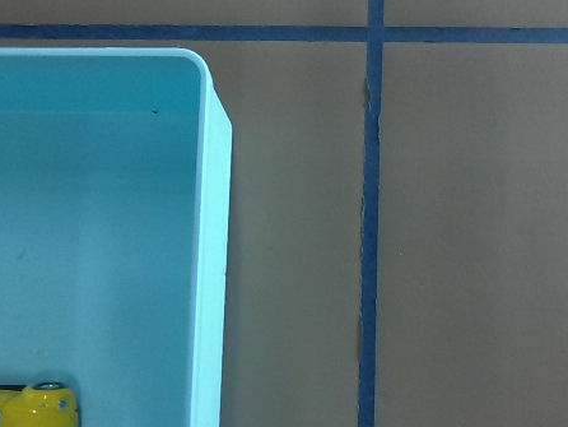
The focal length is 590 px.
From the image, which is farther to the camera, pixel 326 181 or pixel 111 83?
pixel 326 181

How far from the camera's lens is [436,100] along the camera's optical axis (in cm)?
36.7

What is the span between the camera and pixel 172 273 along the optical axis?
37.7 cm

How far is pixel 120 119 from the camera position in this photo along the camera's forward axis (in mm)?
384

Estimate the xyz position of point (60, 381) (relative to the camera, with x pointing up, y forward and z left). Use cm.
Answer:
(-10.4, 38.0, 13.8)

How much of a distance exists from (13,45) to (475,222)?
323mm

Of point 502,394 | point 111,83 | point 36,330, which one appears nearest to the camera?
point 111,83

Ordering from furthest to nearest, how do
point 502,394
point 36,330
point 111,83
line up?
point 36,330 > point 502,394 > point 111,83

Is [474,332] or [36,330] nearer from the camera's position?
[474,332]

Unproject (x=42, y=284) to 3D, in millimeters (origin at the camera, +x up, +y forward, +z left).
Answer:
(-44, 384, 151)

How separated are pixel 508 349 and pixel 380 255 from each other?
0.097m

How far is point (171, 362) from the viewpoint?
375 millimetres

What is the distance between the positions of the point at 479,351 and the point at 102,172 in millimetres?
261

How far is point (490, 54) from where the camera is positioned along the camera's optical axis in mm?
364

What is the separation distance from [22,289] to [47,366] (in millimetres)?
50

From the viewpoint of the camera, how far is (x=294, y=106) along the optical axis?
37.6 centimetres

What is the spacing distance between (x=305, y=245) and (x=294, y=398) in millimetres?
94

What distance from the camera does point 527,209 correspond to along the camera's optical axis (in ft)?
1.174

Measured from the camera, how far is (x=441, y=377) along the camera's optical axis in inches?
14.18

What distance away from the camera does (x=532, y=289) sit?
35.6 centimetres

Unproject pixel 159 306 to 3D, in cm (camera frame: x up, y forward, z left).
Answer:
(-5.8, 37.7, 7.7)

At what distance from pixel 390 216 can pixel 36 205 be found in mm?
225
